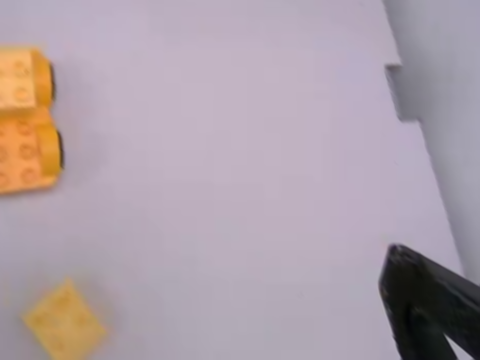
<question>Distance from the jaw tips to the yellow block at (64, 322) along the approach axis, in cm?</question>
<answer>10</answer>
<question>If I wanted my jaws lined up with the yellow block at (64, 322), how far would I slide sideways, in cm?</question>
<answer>left 7</answer>
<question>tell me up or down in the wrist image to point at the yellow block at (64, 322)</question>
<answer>down</answer>
